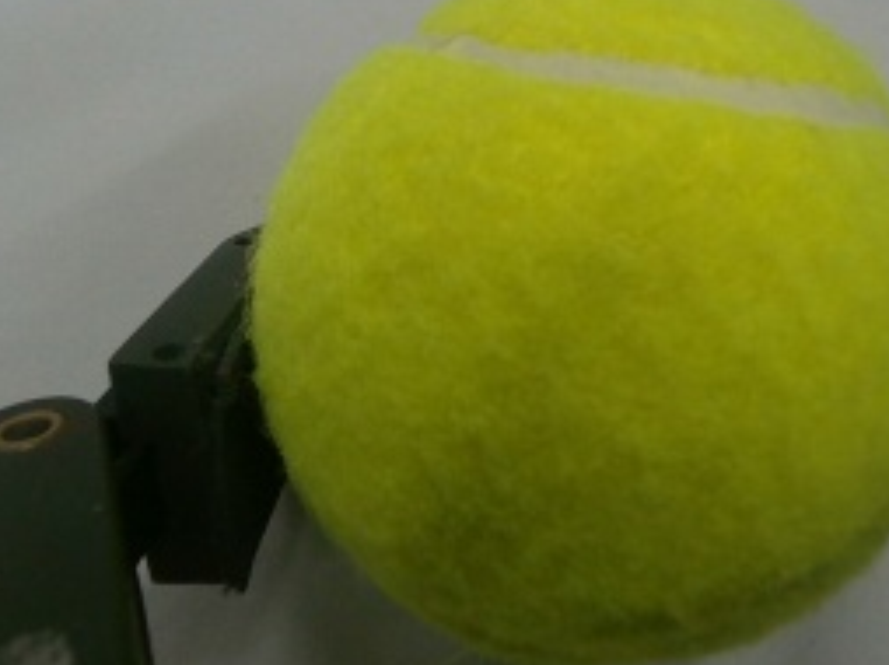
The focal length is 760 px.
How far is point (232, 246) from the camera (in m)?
0.104
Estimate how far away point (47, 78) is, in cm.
11.5
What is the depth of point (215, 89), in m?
0.119
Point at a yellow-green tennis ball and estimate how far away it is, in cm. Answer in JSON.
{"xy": [607, 313], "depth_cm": 4.2}
